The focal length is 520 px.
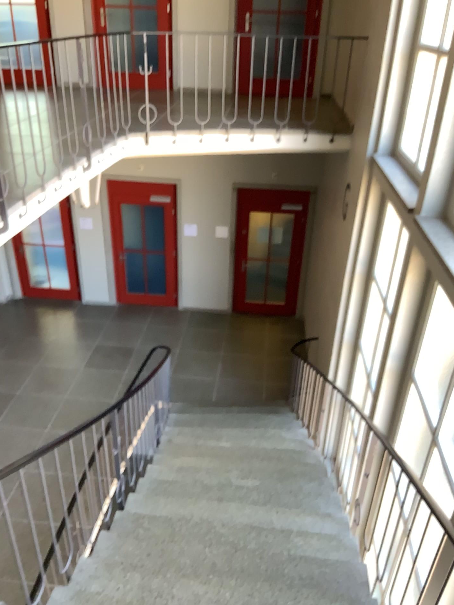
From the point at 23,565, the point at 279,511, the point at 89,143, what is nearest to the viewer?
the point at 23,565

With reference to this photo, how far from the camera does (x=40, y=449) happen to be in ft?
7.72

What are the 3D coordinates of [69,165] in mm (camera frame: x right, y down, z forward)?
(-1237, -1081, 4062)

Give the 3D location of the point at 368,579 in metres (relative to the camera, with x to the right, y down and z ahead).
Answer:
(0.79, 1.55, 2.91)

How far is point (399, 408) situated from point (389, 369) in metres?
0.30

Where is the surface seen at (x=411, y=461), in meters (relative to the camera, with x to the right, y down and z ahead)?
(1.26, 1.08, 3.55)

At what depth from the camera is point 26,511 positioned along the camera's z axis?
221cm

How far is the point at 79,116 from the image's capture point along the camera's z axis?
4.17 m

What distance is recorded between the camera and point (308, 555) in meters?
3.11

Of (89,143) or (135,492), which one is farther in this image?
(89,143)

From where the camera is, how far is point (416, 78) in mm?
3833

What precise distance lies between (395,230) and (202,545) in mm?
2939

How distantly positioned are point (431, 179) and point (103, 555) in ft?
9.46

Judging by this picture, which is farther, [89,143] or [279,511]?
[89,143]

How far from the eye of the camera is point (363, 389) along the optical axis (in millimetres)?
4669

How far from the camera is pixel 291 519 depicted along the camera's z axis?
11.7ft

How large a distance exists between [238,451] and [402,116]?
3.30m

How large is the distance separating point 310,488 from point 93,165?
10.6 ft

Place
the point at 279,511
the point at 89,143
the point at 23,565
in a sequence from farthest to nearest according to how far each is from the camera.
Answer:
the point at 89,143 > the point at 279,511 > the point at 23,565

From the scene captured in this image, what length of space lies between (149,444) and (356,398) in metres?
1.93

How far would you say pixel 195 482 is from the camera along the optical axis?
413cm

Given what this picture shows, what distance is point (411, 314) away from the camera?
11.7 feet
